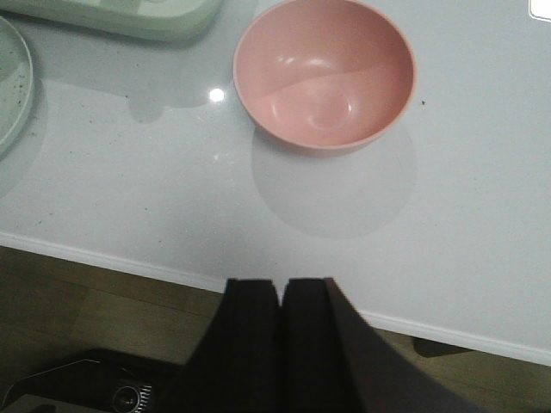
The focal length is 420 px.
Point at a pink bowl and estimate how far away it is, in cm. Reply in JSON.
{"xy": [324, 68], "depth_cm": 36.6}
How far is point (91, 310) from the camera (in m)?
1.063
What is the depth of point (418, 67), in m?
0.384
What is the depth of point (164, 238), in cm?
32.9
